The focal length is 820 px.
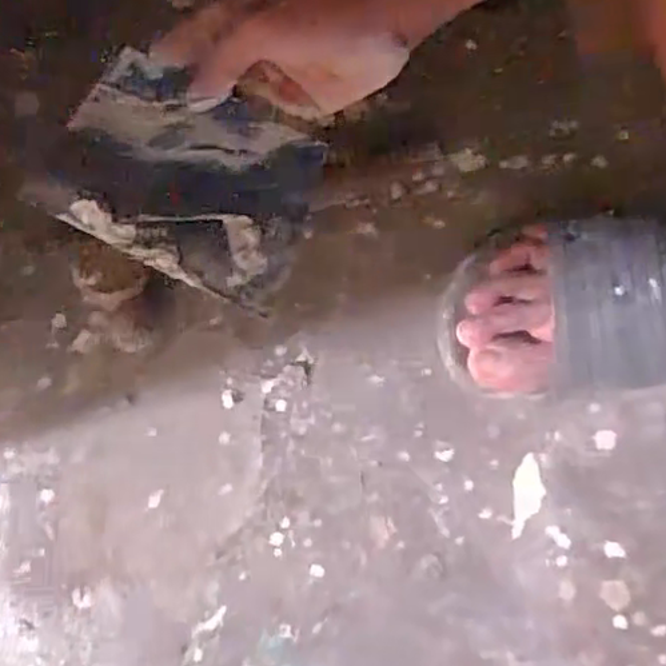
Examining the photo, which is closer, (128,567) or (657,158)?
(128,567)

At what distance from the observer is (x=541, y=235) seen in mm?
582

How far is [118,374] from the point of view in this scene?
0.55 metres

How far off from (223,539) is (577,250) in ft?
0.95

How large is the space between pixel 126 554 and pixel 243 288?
0.692ft

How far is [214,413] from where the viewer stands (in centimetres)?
55.9

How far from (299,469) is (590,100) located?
33.7 centimetres

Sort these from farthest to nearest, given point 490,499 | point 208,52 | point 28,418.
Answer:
point 490,499
point 28,418
point 208,52

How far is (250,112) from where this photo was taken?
0.43m

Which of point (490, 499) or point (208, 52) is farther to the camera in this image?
point (490, 499)

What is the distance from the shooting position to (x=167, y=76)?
41.3 centimetres

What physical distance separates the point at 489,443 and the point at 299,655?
17.8cm

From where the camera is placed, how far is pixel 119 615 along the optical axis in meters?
0.54

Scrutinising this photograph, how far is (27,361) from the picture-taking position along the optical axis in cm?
53.5

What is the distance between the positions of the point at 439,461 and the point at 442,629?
0.10m

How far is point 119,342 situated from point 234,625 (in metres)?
0.19

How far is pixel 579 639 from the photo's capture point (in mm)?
583

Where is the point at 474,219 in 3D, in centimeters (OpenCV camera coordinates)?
(9.8, -8.4, 61.0)

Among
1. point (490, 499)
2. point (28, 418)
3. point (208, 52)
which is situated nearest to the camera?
point (208, 52)

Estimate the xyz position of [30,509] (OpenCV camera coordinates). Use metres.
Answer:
(-0.194, 0.112, 0.529)

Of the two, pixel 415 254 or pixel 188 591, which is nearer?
pixel 188 591

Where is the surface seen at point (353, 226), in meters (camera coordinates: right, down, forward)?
(0.013, -0.077, 0.595)

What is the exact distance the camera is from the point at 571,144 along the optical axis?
0.62 metres
